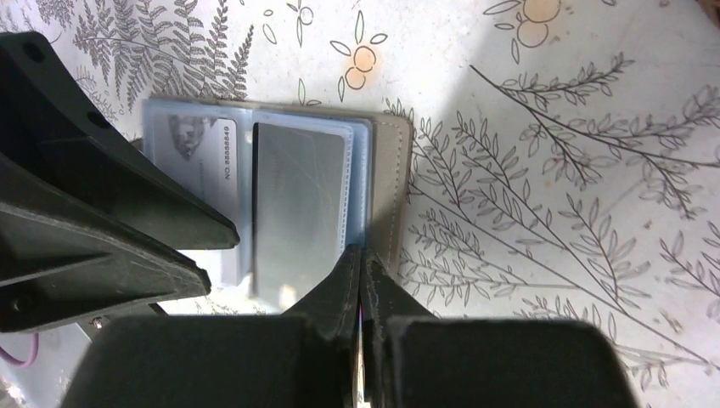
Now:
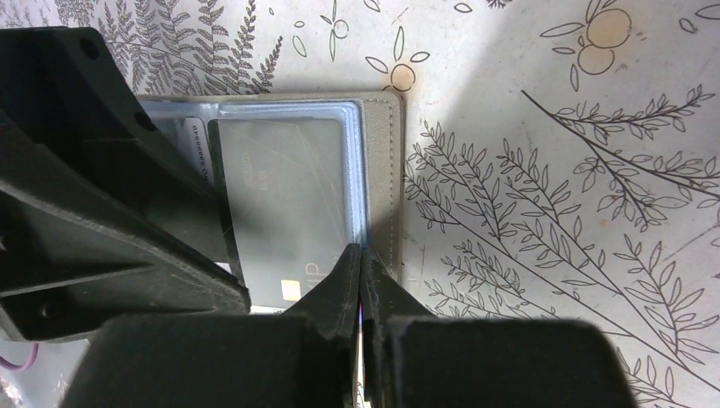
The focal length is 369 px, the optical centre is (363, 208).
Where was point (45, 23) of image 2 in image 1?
[27, 22]
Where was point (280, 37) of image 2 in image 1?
[251, 26]
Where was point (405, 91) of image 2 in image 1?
[367, 71]
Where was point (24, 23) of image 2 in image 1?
[7, 23]
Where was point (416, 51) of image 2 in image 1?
[375, 33]
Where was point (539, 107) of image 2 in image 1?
[486, 80]
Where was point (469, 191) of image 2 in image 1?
[430, 162]
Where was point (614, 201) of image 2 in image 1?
[556, 163]
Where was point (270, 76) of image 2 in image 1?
[244, 63]
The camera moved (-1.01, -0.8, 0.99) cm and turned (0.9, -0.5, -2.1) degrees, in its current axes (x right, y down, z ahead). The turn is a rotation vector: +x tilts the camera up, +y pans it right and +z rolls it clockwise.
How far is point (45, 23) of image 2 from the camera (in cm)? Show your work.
Match in image 1: (27, 22)
Lens distortion: small
Corrected for the turn = (27, 22) rotated by (-0.9, 0.5, 2.1) degrees = (42, 19)
Parallax in y = 19 - 23 = -4 px, too small to triangulate
Depth by eye ≈ 25.0 cm
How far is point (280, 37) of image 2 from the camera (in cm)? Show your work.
Match in image 1: (251, 26)
Lens distortion: small
Corrected for the turn = (251, 26) rotated by (-0.9, 0.5, 2.1) degrees = (262, 30)
Parallax in x = 262 - 280 = -18 px
Pixels from centre = 262 - 363 = -101 px
Depth = (focal length × move right - pixels from centre × move ahead) / parallax = (369 × (-1.01) - (-101) × 0.99) / (-18) = (-372.69 - (-99.99)) / (-18) = -272.7 / (-18) = 15.1 cm
